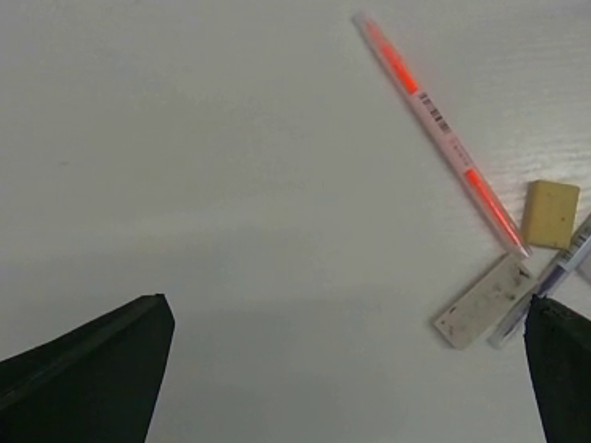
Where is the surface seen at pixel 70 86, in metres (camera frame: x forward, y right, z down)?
(0.354, -0.121, -0.073)

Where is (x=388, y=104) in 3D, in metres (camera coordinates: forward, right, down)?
(0.325, 0.049, -0.062)

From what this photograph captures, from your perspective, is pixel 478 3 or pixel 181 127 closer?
pixel 478 3

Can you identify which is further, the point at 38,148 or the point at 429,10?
the point at 38,148

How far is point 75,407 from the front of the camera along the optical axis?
4.27 inches

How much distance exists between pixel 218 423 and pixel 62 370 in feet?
0.814

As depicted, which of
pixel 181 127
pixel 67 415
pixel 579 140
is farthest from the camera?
pixel 181 127

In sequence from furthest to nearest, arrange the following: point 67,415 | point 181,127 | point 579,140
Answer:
point 181,127 > point 579,140 > point 67,415

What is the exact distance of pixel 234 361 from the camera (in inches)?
13.25

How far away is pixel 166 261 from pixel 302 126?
0.337 ft

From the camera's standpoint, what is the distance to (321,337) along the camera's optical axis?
1.079 ft

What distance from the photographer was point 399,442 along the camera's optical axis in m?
0.321

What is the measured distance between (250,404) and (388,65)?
7.62 inches

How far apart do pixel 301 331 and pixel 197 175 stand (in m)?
0.100

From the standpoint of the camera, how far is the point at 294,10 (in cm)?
33.4

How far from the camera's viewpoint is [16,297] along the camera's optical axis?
0.358 m

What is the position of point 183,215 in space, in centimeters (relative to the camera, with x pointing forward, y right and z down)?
(34.2, -5.9, -0.3)

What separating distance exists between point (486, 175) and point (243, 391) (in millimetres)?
172

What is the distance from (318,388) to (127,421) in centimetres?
21.0

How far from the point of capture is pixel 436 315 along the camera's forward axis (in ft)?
1.047

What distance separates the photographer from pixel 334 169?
32.9cm

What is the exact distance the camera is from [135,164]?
0.347 meters

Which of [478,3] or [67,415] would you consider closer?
[67,415]
